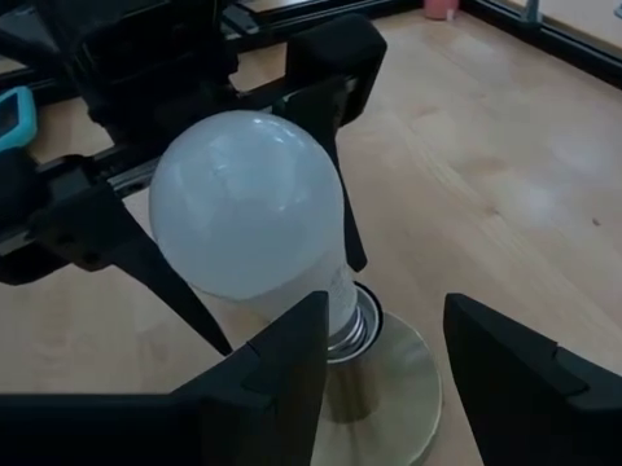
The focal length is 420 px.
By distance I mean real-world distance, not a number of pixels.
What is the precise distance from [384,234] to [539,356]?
0.771 ft

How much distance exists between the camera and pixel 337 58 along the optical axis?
7.20 inches

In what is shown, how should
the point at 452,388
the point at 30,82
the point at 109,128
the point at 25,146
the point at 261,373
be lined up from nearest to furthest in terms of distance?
the point at 261,373 < the point at 109,128 < the point at 452,388 < the point at 25,146 < the point at 30,82

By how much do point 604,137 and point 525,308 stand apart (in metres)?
0.202

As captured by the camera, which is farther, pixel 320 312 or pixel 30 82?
pixel 30 82

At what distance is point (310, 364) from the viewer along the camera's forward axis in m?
0.078

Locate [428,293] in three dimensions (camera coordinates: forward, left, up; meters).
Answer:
(0.261, -0.074, -0.038)

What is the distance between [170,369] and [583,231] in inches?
11.12

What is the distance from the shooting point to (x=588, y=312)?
23.4cm

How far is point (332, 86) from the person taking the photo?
18.6 cm

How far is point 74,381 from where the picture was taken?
0.256 m

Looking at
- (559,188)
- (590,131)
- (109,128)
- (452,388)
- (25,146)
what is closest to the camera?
(109,128)

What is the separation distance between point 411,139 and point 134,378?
28.4cm

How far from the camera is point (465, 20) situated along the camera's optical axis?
53.9 centimetres

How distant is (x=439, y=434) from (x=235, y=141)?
7.06 inches

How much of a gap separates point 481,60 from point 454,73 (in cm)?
4.4

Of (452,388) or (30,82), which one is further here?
(30,82)

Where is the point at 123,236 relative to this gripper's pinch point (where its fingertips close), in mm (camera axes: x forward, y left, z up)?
(57, 90, 18)

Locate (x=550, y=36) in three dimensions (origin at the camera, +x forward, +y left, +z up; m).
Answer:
(0.444, -0.265, 0.218)

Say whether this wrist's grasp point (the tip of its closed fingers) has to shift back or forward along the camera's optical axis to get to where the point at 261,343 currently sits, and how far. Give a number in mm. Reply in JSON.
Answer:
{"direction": "back", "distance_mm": 32}

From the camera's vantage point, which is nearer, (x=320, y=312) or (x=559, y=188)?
(x=320, y=312)

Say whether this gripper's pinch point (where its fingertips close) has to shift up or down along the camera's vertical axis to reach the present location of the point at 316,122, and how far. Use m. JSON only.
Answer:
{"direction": "up", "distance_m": 0.069}

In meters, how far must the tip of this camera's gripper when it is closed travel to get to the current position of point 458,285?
0.171

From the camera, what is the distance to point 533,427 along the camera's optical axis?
62 mm

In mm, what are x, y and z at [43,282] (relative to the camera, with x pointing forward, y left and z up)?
(315, 189, -36)

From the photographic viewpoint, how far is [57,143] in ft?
1.464

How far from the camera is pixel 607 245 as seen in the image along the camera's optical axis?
10.43 inches
